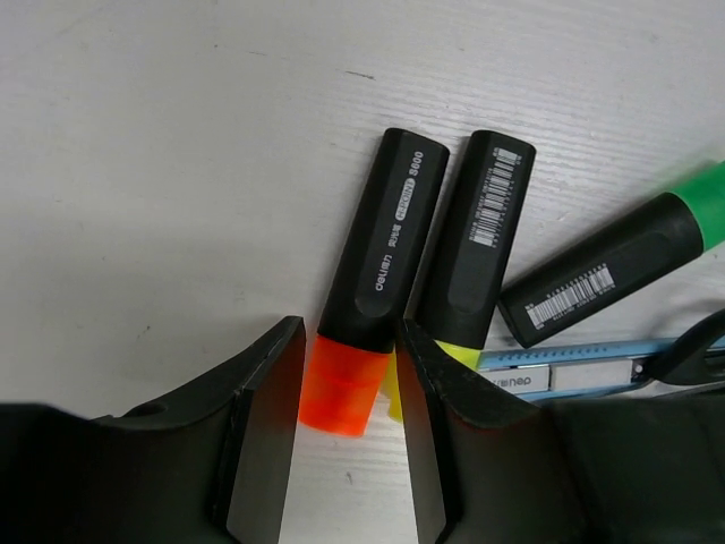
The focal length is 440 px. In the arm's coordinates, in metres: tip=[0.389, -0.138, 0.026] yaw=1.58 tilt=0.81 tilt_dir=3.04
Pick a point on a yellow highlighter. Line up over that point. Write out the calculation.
Yellow highlighter: at (482, 249)
Where the gripper would land: (348, 326)
Offset right in the image ≈ 0.045 m
Offset up in the image ≈ 0.026 m
Image right, in the arm's axes = (cos(yaw), sin(yaw)) = (cos(1.58), sin(1.58)) = (-0.009, 1.000)
Image up, in the arm's axes = (-sin(yaw), cos(yaw)) = (-1.000, -0.009)
Move = offset right × image right + offset up × image up = 0.045 × (-0.009, 1.000) + 0.026 × (-1.000, -0.009) = (-0.026, 0.045) m
Goal = tip + move = (0.389, -0.138) + (-0.026, 0.045) = (0.363, -0.093) m
Distance to move = √((-0.026)² + 0.045²) = 0.052 m
Lined up before the move (within 0.02 m)? 0.052 ≥ 0.02, so no
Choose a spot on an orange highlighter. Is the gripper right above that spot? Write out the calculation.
Orange highlighter: at (380, 261)
Where the gripper would land: (348, 326)
Offset right in the image ≈ 0.010 m
Offset up in the image ≈ 0.022 m
Image right, in the arm's axes = (cos(yaw), sin(yaw)) = (cos(1.58), sin(1.58)) = (-0.009, 1.000)
Image up, in the arm's axes = (-sin(yaw), cos(yaw)) = (-1.000, -0.009)
Move = offset right × image right + offset up × image up = 0.010 × (-0.009, 1.000) + 0.022 × (-1.000, -0.009) = (-0.022, 0.010) m
Goal = tip + move = (0.389, -0.138) + (-0.022, 0.010) = (0.367, -0.128) m
Distance to move = √((-0.022)² + 0.010²) = 0.024 m
Lined up (within 0.02 m)? 0.024 ≥ 0.02, so no
